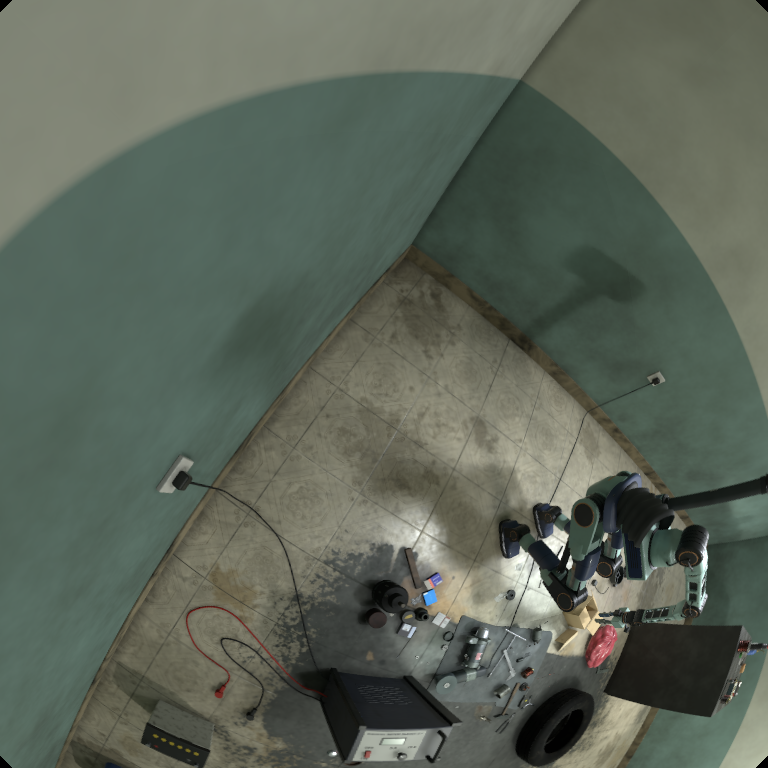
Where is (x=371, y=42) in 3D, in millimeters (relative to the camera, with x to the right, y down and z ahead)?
(-12, -323, 181)

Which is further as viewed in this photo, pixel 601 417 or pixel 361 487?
pixel 601 417

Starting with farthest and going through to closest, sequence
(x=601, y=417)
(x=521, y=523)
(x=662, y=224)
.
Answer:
(x=601, y=417)
(x=521, y=523)
(x=662, y=224)

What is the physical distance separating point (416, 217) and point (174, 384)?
3.588 ft

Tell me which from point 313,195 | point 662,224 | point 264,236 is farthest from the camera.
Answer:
point 662,224

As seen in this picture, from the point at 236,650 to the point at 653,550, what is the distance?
4.820ft

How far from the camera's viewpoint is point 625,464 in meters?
1.789

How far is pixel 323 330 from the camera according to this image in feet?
3.530

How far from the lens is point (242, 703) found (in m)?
0.696

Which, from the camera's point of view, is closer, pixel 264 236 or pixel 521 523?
pixel 264 236

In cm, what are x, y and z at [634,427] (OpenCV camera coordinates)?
(162.0, 28.1, 163.1)

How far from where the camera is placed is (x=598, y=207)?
92.5 centimetres

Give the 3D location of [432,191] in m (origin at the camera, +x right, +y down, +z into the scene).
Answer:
(0.176, -0.700, 1.020)

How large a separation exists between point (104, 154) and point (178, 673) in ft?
4.769

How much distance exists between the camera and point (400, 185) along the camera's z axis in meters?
0.645

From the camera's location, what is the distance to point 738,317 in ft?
2.536

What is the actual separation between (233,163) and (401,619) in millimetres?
1365

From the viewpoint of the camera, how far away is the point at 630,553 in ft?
2.397

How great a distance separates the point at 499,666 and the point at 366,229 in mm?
1840

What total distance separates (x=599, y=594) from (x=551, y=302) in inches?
69.60

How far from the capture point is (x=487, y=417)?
4.863ft

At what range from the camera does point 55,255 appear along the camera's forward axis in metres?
0.103

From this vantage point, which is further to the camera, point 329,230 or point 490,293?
point 490,293
